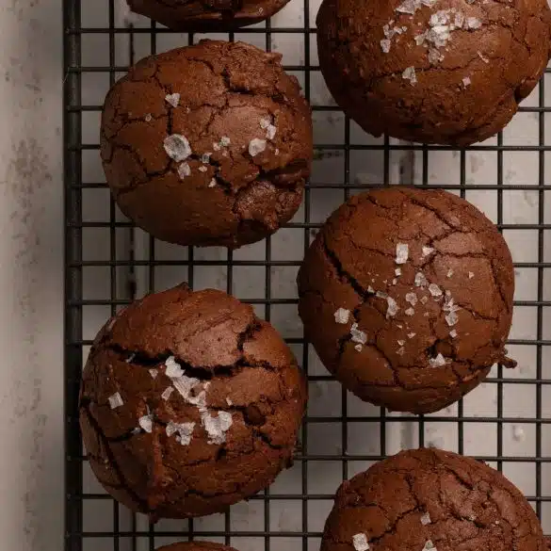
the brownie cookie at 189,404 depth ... 0.354 m
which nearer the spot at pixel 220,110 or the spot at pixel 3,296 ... the spot at pixel 220,110
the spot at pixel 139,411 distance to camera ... 0.356 m
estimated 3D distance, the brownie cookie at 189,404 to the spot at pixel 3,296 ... 0.103 m
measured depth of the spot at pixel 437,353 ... 0.366 m
